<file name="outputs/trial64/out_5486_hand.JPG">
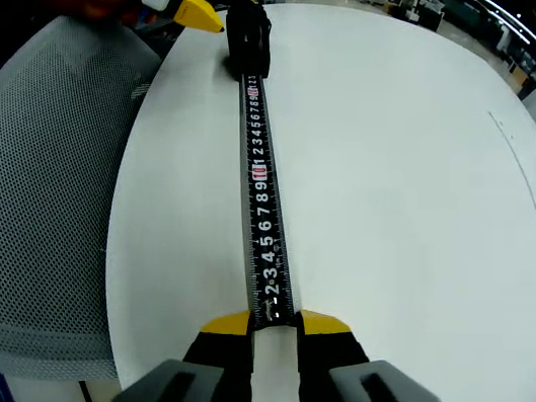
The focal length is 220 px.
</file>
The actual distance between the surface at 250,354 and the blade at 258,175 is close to 5 inches.
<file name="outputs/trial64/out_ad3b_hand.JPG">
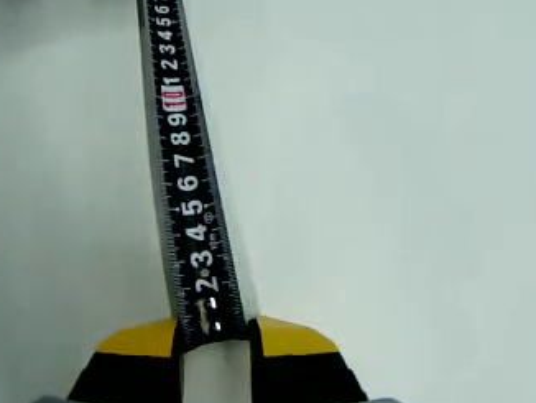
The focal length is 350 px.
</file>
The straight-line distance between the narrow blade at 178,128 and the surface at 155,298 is 3 inches.
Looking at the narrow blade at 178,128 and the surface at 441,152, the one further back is the surface at 441,152.
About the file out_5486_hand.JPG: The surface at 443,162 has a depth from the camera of 7 inches.
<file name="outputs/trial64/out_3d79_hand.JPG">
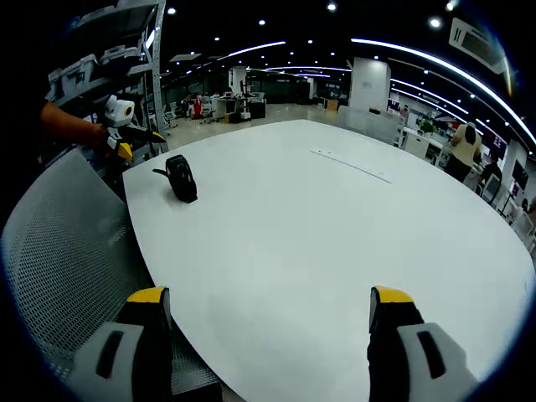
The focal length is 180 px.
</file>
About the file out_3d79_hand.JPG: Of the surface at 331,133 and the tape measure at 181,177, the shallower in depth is the tape measure at 181,177.
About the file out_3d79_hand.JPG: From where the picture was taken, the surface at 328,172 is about 19 inches away.
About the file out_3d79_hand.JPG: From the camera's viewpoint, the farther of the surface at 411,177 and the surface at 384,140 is the surface at 384,140.
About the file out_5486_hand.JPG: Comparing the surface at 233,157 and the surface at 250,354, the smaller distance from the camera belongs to the surface at 250,354.
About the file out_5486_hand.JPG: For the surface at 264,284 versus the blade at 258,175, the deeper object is the blade at 258,175.
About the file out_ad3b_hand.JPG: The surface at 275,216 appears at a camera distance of 6 inches.
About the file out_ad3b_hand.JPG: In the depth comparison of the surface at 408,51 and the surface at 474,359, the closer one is the surface at 474,359.
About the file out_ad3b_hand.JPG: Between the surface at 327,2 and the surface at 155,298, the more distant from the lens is the surface at 327,2.
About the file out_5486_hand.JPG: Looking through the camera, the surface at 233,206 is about 6 inches away.
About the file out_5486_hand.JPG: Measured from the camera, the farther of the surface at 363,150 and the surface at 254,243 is the surface at 363,150.
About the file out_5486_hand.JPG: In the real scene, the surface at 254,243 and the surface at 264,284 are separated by 1 inch, point to point.
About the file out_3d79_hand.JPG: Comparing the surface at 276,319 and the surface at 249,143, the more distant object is the surface at 249,143.
